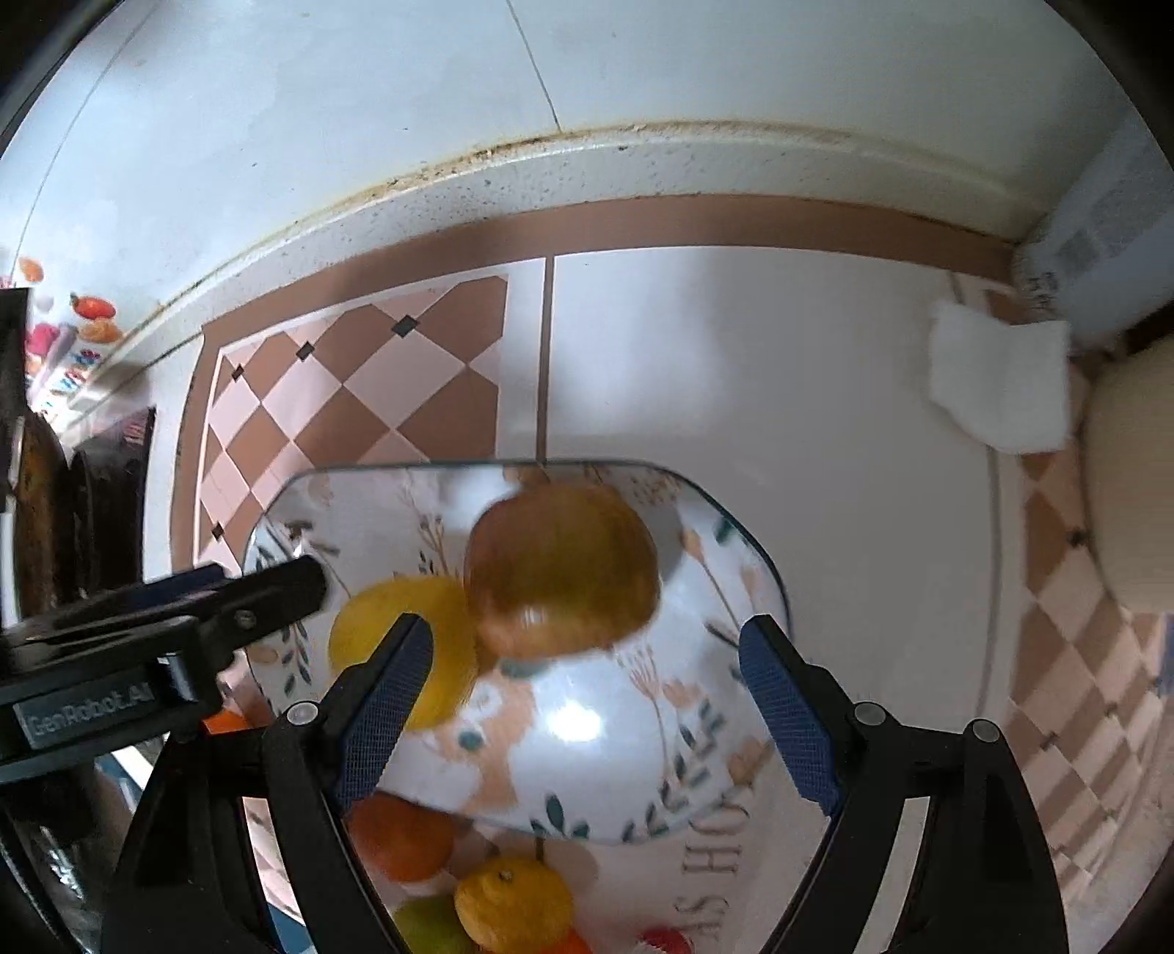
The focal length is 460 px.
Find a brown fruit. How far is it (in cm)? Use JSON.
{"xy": [560, 561], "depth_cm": 12.7}
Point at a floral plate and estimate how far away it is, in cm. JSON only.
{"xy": [621, 743], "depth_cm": 17.3}
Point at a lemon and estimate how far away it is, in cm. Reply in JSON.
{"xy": [438, 601], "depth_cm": 14.9}
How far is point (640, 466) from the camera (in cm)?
16.3
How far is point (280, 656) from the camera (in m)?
0.21
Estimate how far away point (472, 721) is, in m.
0.19
